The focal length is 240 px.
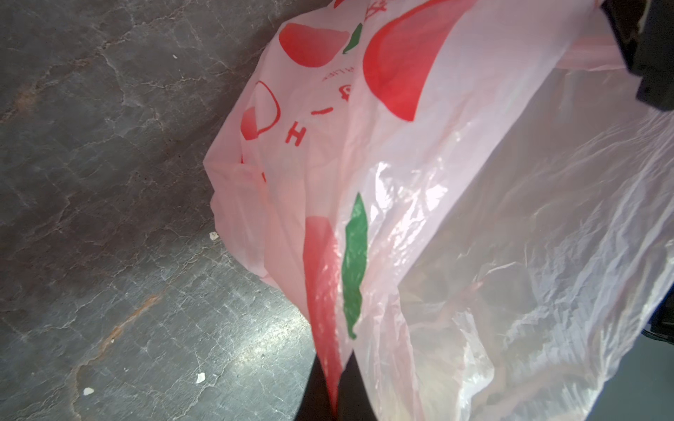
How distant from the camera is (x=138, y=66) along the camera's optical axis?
196mm

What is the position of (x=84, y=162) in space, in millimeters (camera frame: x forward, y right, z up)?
(186, -198, 34)

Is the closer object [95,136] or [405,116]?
[405,116]

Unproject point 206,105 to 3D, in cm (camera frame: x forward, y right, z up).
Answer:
(20.9, -11.3, 8.5)

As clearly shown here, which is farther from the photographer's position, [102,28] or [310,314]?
[102,28]

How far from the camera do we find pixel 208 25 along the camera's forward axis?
0.688ft

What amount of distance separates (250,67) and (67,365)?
0.27 m

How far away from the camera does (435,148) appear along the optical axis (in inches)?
2.72

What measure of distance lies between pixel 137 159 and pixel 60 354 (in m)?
0.15

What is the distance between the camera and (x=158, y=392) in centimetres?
19.9

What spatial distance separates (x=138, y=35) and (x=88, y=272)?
184mm

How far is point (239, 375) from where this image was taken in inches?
8.47

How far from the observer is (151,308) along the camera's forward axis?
0.649ft

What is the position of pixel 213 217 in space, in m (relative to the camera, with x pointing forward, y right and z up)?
(0.210, -0.108, -0.007)

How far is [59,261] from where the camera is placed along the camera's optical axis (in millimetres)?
182

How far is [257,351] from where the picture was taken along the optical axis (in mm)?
219

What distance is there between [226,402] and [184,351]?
58 millimetres

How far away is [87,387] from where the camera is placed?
18.6 cm

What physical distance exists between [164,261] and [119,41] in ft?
0.56

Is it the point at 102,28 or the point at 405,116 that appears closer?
the point at 405,116

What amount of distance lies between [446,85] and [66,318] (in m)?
0.29
